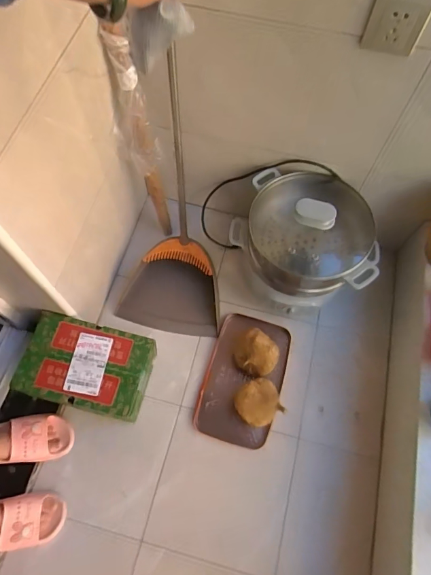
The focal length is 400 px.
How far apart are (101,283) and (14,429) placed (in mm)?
390

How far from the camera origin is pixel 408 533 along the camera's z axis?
2.716 ft

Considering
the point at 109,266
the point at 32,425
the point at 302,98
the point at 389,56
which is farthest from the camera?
the point at 109,266

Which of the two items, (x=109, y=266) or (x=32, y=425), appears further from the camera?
(x=109, y=266)

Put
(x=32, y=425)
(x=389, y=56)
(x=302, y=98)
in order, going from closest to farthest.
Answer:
(x=389, y=56) → (x=302, y=98) → (x=32, y=425)

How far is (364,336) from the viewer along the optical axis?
1.021 metres

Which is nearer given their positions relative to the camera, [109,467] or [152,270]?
[109,467]

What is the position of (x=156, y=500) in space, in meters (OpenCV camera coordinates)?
(-0.133, 0.481, 0.899)

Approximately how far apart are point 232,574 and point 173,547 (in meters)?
0.139

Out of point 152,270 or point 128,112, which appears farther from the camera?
point 152,270

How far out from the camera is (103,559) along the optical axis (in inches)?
32.92

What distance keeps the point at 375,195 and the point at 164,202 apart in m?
0.540

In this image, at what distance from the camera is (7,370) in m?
1.011

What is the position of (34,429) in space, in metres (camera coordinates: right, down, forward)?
(-0.406, 0.319, 0.893)

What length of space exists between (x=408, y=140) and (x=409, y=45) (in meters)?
0.215

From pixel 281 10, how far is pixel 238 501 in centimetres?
98.4

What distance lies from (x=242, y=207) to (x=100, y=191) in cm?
41.0

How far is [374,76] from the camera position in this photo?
73.2cm

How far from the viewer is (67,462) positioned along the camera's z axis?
3.068 ft

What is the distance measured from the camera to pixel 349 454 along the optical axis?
939 millimetres

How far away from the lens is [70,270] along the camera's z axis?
843mm

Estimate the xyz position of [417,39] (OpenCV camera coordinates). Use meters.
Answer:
(0.331, -0.407, 0.653)

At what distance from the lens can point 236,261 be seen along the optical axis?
3.772 feet
